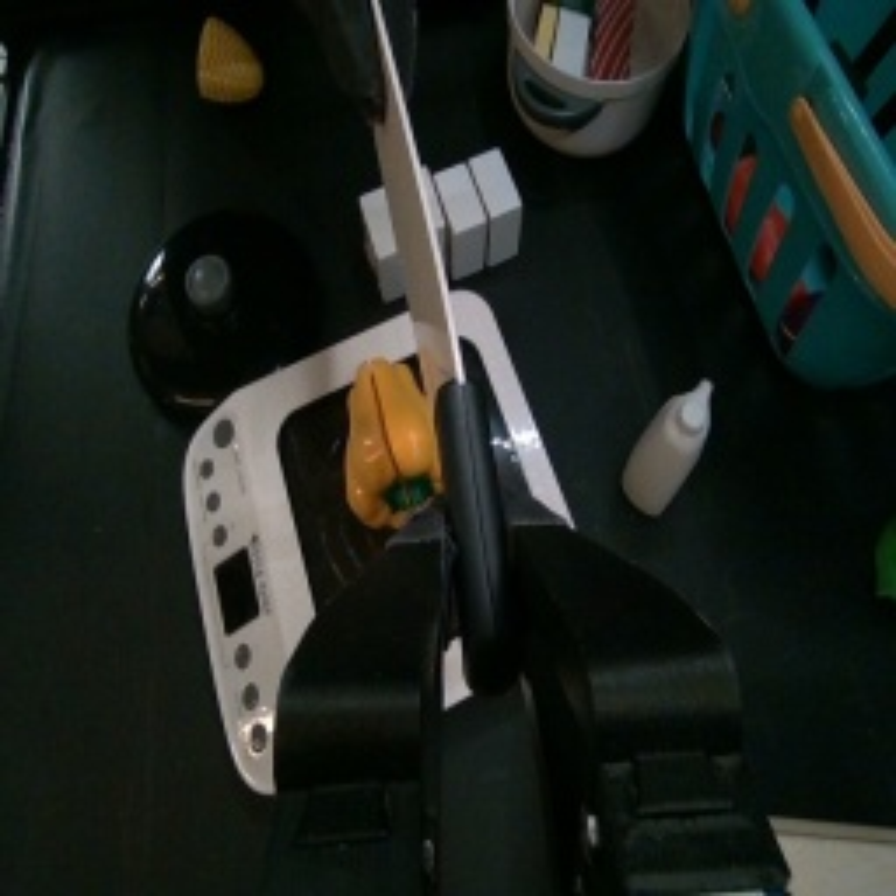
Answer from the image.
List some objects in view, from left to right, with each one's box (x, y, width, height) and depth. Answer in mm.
black pot lid: [130, 210, 188, 206], 319 mm
yellow bell pepper: [346, 357, 95, 171], 238 mm
white rectangular block: [360, 168, 88, 133], 321 mm
green object: [385, 476, 49, 35], 246 mm
white rectangular block: [434, 164, 52, 116], 326 mm
white rectangular block: [469, 150, 53, 116], 332 mm
white bucket: [508, 0, 182, 158], 344 mm
white rectangular block: [553, 7, 39, 70], 353 mm
red striped object: [588, 0, 49, 80], 356 mm
white squeeze bottle: [623, 378, 91, 136], 258 mm
teal plastic basket: [686, 0, 210, 388], 241 mm

